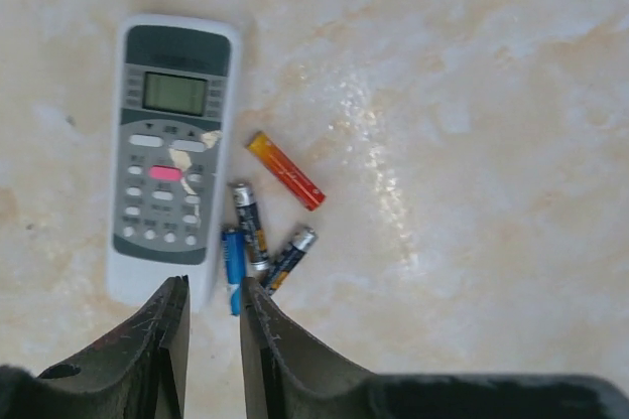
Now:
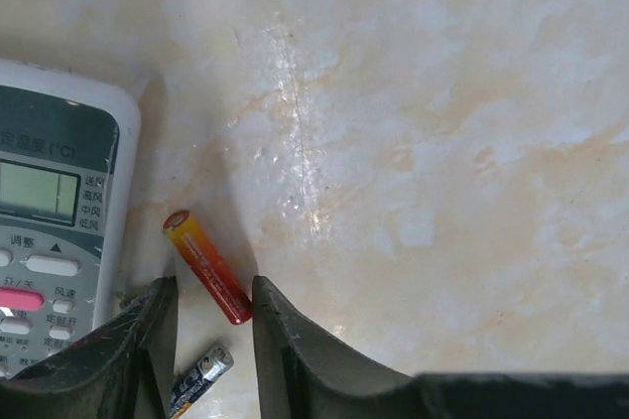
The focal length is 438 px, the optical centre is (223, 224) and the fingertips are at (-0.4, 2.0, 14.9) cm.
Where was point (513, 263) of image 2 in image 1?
[548, 144]
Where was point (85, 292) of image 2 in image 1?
[210, 167]
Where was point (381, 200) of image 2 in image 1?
[422, 97]
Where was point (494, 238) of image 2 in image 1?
[525, 122]
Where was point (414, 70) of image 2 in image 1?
out of view
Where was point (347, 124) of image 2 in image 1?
[386, 40]
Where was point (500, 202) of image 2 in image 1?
[524, 90]
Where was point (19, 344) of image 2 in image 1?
[164, 211]
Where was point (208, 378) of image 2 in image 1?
[300, 248]
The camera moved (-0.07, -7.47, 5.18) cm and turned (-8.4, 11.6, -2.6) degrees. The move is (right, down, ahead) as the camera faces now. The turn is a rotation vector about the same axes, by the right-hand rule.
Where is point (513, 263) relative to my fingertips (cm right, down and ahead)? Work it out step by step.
Match in image 1: (548, 144)
Lens distortion: small
Without the rotation = (548, 144) rotated by (8.4, -11.6, 2.6) degrees = (439, 101)
Disparity in y = 101 - 263 = -162 px
Pixels from centre = 101 - 224 = -123 px
Depth = (focal length · move down - pixels from centre · move ahead) / disparity = (438 · (-7.47) - (-123) · 5.18) / (-162) = (-3271.86 - (-637.14)) / (-162) = -2634.72 / (-162) = 16.3 cm
Right of the camera ≈ 11.0 cm
Down from the camera ≈ 1.5 cm
Offset = (right, down, depth) - fingertips = (11.0, 1.5, 16.3) - (-0.4, 2.0, 14.9) = (11.4, -0.5, 1.4) cm
Between the fingers? no
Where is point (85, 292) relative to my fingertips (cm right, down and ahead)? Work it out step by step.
Match in image 1: (210, 167)
Lens distortion: small
Without the rotation = (210, 167) rotated by (8.4, -11.6, 2.6) degrees = (122, 95)
Disparity in y = 95 - 292 = -197 px
Pixels from centre = 95 - 224 = -129 px
Depth = (focal length · move down - pixels from centre · move ahead) / disparity = (438 · (-7.47) - (-129) · 5.18) / (-197) = (-3271.86 - (-668.22)) / (-197) = -2603.64 / (-197) = 13.2 cm
Right of the camera = (x - centre x) · depth / focal length = (85 - 223) · 13.2 / 438 = -4.2 cm
Down from the camera = (y - centre y) · depth / focal length = (292 - 224) · 13.2 / 438 = 2.0 cm
Offset = (right, down, depth) - fingertips = (-4.2, 2.0, 13.2) - (-0.4, 2.0, 14.9) = (-3.8, 0.0, -1.7) cm
Between the fingers? maybe
